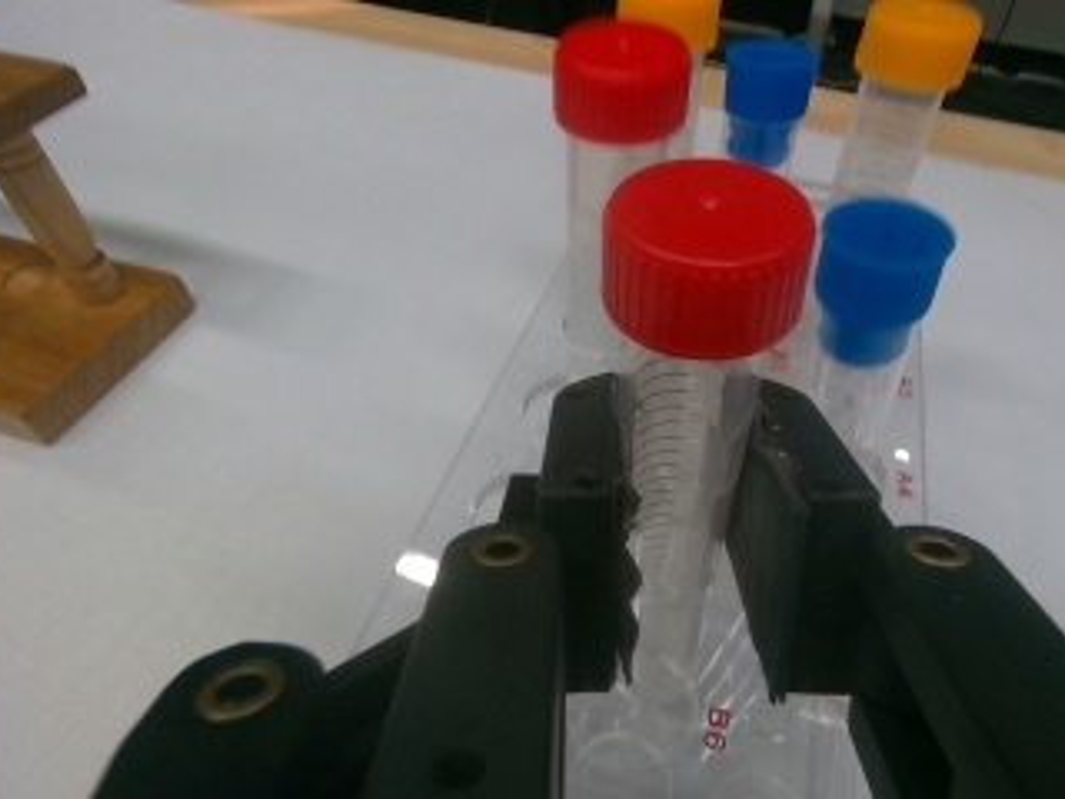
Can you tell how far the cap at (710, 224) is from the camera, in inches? 2.2 inches
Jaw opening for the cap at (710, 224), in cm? 1.6 centimetres
